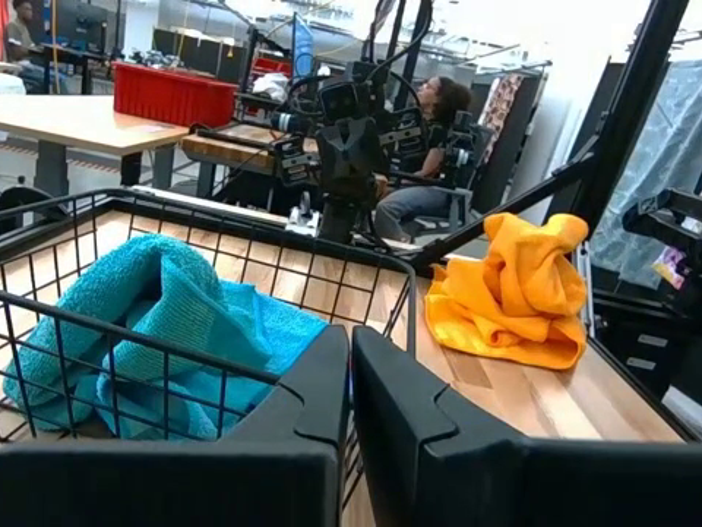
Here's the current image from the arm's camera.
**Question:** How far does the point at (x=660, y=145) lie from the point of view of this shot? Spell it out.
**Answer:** Three hundred thirty-eight centimetres.

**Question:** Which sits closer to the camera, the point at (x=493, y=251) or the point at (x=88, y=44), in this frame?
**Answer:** The point at (x=493, y=251).

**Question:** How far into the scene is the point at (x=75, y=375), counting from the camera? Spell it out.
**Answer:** Twenty-eight centimetres.

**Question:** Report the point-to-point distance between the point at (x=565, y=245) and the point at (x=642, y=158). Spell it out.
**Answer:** Three hundred fifty-six centimetres.

